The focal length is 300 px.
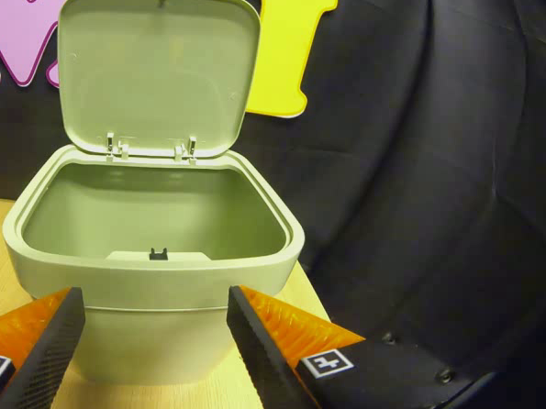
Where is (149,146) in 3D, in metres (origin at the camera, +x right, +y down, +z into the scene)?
(-0.127, -0.069, 0.282)

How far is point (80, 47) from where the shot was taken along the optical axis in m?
0.178

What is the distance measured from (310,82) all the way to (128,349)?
1.693 ft

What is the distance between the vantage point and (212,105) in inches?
10.70

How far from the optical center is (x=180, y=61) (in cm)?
22.8

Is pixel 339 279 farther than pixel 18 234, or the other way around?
pixel 339 279

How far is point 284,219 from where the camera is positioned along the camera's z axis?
8.41 inches

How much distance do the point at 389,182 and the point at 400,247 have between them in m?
0.173

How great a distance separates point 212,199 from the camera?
35.5 cm

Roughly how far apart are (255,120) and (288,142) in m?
0.090

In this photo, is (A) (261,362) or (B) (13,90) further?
(B) (13,90)

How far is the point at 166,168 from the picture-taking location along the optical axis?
30.1cm

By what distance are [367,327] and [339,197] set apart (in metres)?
0.418

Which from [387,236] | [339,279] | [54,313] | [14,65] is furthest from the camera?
[339,279]

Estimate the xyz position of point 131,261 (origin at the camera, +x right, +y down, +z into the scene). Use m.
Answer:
(-0.072, 0.037, 0.141)

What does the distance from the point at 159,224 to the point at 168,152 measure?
121mm

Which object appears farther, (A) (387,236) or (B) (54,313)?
(A) (387,236)

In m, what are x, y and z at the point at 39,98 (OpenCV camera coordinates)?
(-0.364, -0.194, 0.333)

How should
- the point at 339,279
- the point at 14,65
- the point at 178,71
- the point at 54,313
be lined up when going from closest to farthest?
the point at 54,313
the point at 178,71
the point at 14,65
the point at 339,279

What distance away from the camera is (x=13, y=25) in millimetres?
227

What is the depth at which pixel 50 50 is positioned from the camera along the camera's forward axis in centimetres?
28.8

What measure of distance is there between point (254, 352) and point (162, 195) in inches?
10.86

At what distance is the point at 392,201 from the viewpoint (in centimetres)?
67.3
